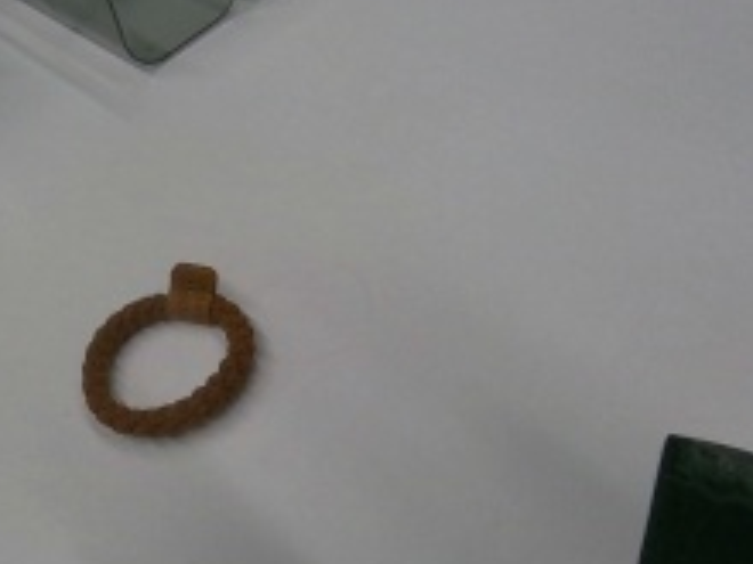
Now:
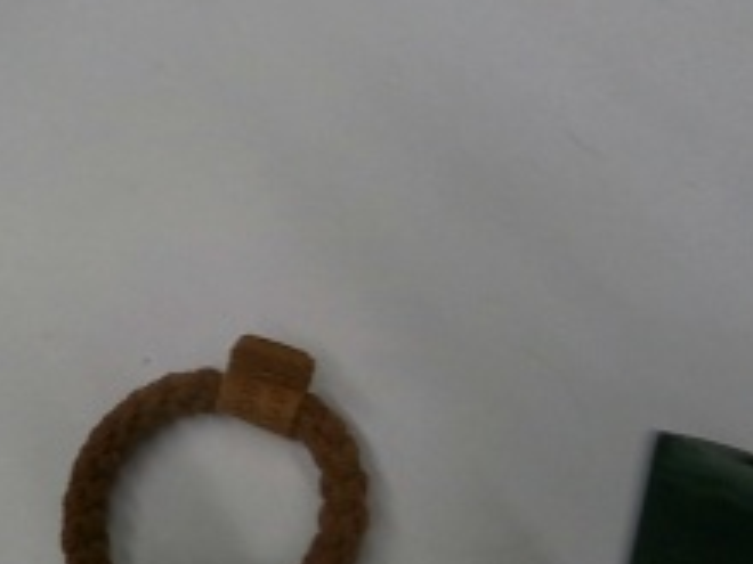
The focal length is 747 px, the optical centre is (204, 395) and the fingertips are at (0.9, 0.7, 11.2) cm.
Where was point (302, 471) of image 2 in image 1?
[219, 341]
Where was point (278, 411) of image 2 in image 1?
[200, 305]
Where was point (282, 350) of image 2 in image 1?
[197, 268]
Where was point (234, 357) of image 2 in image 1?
[172, 279]
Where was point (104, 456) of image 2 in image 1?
[104, 344]
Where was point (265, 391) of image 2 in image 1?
[191, 294]
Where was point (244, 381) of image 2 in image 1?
[179, 291]
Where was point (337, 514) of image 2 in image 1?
[237, 354]
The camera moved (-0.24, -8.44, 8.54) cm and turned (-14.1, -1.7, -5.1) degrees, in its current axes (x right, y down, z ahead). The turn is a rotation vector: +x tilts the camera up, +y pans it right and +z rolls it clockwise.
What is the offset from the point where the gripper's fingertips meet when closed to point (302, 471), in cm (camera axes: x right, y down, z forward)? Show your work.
In image 1: (219, 341)
Lens distortion: small
Without the rotation = (219, 341) rotated by (14.1, 1.7, 5.1) degrees = (256, 152)
Parallax in y = 152 - 471 = -319 px
Pixels from centre = 152 - 395 = -243 px
Depth = (focal length * move down - pixels from centre * move ahead) / parallax = (747 * (-8.44) - (-243) * 8.54) / (-319) = (-6304.68 - (-2075.22)) / (-319) = -4229.46 / (-319) = 13.3 cm
Right of the camera = (x - centre x) * depth / focal length = (302 - 204) * 13.3 / 747 = 1.7 cm
Down from the camera = (y - centre y) * depth / focal length = (471 - 395) * 13.3 / 747 = 1.4 cm
From the fingertips = (right, down, depth) - fingertips = (1.7, 1.4, 13.3) - (0.9, 0.7, 11.2) = (0.8, 0.7, 2.1) cm
Between the fingers? no
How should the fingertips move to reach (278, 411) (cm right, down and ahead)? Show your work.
In image 1: (200, 305)
Lens distortion: small
Without the rotation = (200, 305) rotated by (14.1, 1.7, 5.1) degrees = (240, 110)
Parallax in y = 110 - 411 = -301 px
Pixels from centre = 110 - 395 = -285 px
Depth = (focal length * move down - pixels from centre * move ahead) / parallax = (747 * (-8.44) - (-285) * 8.54) / (-301) = (-6304.68 - (-2433.9)) / (-301) = -3870.78 / (-301) = 12.9 cm
Right of the camera = (x - centre x) * depth / focal length = (278 - 204) * 12.9 / 747 = 1.3 cm
Down from the camera = (y - centre y) * depth / focal length = (411 - 395) * 12.9 / 747 = 0.3 cm
From the fingertips = (right, down, depth) - fingertips = (1.3, 0.3, 12.9) - (0.9, 0.7, 11.2) = (0.4, -0.4, 1.7) cm
Between the fingers? no
